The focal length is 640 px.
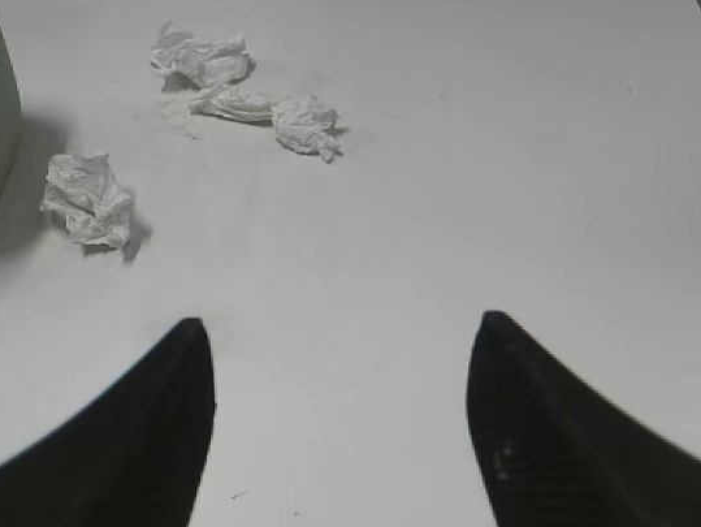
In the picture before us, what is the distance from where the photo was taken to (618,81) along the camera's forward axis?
49.7cm

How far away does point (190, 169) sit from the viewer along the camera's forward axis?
1.436 ft

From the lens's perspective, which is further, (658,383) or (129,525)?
(658,383)

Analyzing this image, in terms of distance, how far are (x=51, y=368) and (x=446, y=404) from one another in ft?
0.69

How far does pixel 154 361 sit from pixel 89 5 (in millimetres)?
549

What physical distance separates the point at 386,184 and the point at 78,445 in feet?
1.20

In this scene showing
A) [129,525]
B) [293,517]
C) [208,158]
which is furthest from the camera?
[208,158]

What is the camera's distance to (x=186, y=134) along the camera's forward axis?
45.8cm

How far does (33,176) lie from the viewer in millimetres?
431

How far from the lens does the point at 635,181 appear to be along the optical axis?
436mm

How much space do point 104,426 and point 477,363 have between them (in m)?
0.06

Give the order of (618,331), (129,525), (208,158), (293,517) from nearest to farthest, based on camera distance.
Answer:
1. (129,525)
2. (293,517)
3. (618,331)
4. (208,158)

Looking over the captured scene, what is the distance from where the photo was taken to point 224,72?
0.49 m

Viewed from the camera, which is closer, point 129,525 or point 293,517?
point 129,525

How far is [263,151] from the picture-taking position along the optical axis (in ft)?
1.47

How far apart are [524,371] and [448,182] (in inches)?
13.65

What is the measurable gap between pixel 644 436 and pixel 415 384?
0.878 feet

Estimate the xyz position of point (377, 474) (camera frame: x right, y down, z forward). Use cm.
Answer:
(1.3, 10.2, 31.7)

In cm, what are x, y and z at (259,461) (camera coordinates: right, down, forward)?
(-4.5, 9.7, 32.0)

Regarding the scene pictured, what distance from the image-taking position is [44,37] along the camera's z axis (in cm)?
52.5

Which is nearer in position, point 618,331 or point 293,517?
point 293,517

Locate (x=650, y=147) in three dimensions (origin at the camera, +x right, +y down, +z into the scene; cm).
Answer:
(21.4, -8.3, 45.4)

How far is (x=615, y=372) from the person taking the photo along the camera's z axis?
0.35 m
